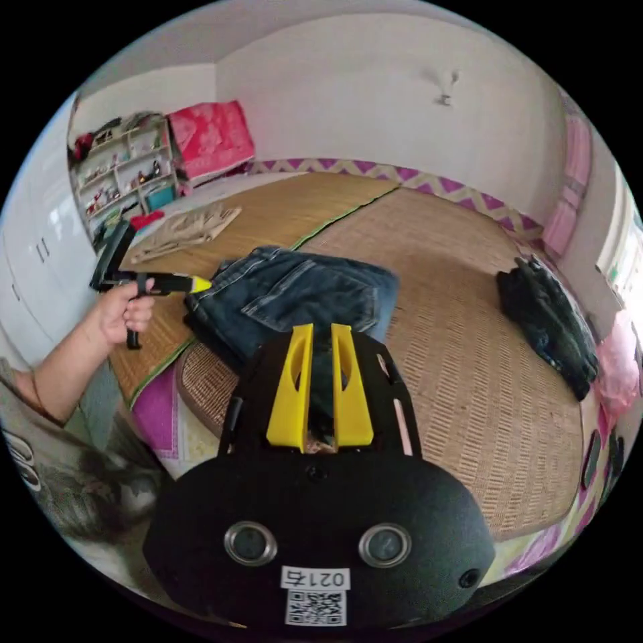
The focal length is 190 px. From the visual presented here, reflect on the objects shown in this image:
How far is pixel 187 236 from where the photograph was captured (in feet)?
2.619

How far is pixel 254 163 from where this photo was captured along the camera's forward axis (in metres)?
2.580

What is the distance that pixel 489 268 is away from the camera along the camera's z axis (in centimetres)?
74.1

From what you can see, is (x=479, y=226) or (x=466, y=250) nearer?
(x=466, y=250)

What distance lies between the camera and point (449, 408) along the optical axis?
0.333m

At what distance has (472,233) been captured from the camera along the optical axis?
1.069m

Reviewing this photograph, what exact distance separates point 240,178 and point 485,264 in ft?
11.508

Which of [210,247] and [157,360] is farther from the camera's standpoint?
[210,247]

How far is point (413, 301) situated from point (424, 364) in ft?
0.719

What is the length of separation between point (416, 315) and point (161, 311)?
838 millimetres

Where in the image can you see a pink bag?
(619, 362)

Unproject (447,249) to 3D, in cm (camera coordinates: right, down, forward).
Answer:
(64.7, -39.9, 81.9)

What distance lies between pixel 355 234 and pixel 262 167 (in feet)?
10.558

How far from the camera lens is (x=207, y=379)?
37.9 cm

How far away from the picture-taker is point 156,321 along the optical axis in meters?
0.487

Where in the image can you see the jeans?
(301, 295)

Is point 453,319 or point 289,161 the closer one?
point 453,319

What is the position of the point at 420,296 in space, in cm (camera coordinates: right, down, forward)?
(31.4, -9.5, 56.2)

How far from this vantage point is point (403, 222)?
3.332 ft
